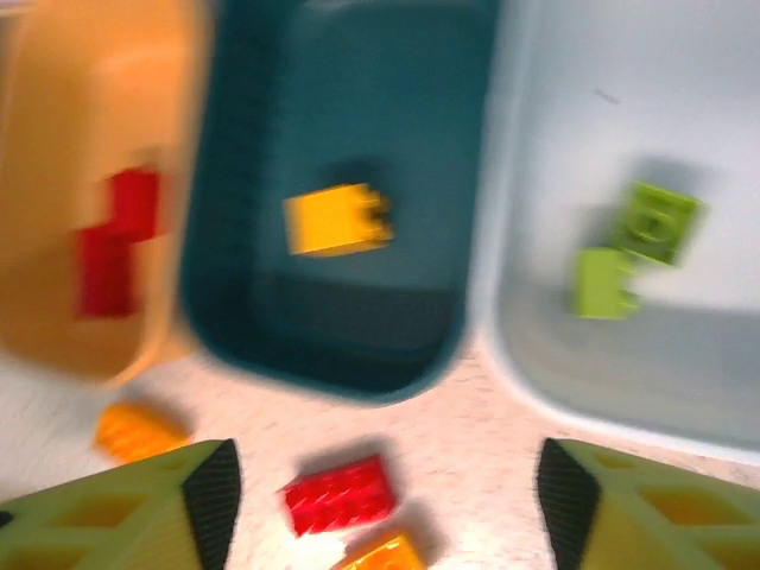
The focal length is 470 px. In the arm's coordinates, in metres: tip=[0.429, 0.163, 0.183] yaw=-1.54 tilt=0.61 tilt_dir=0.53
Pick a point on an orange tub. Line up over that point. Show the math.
Orange tub: pixel (71, 119)
Going straight down, the gripper lands at: (486, 370)
Offset right in the picture: about -0.294 m
Offset up in the picture: about 0.179 m
Picture right, in the arm's axes = (cos(yaw), sin(yaw)) = (cos(-1.54), sin(-1.54)) = (0.031, -1.000)
Picture up, in the arm's axes = (-sin(yaw), cos(yaw)) = (1.000, 0.031)
Move = offset right * picture right + offset up * picture up = -0.294 * (0.031, -1.000) + 0.179 * (1.000, 0.031) = (0.170, 0.300) m
New position = tip + move = (0.429, 0.163) + (0.170, 0.300) = (0.599, 0.463) m
Distance to move = sqrt(0.170^2 + 0.300^2) = 0.345 m
Lined up before moving (within 0.02 m)? 0.345 >= 0.02, so no
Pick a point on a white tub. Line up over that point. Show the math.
White tub: pixel (665, 96)
Going straight down, the gripper lands at: (486, 370)
Offset right in the picture: about 0.093 m
Offset up in the picture: about 0.138 m
Picture right, in the arm's axes = (cos(yaw), sin(yaw)) = (cos(-1.54), sin(-1.54)) = (0.031, -1.000)
Picture up, in the arm's axes = (-sin(yaw), cos(yaw)) = (1.000, 0.031)
Move = offset right * picture right + offset up * picture up = 0.093 * (0.031, -1.000) + 0.138 * (1.000, 0.031) = (0.141, -0.089) m
New position = tip + move = (0.429, 0.163) + (0.141, -0.089) = (0.570, 0.074) m
Distance to move = sqrt(0.141^2 + (-0.089)^2) = 0.167 m
Lined up before moving (within 0.02 m)? 0.167 >= 0.02, so no
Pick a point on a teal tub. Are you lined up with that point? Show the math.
Teal tub: pixel (358, 83)
Going straight down, the gripper lands at: (486, 370)
Offset right in the picture: about -0.073 m
Offset up in the picture: about 0.175 m
Picture right, in the arm's axes = (cos(yaw), sin(yaw)) = (cos(-1.54), sin(-1.54)) = (0.031, -1.000)
Picture up, in the arm's axes = (-sin(yaw), cos(yaw)) = (1.000, 0.031)
Move = offset right * picture right + offset up * picture up = -0.073 * (0.031, -1.000) + 0.175 * (1.000, 0.031) = (0.173, 0.078) m
New position = tip + move = (0.429, 0.163) + (0.173, 0.078) = (0.602, 0.241) m
Distance to move = sqrt(0.173^2 + 0.078^2) = 0.190 m
Lined up (within 0.02 m)? 0.190 >= 0.02, so no
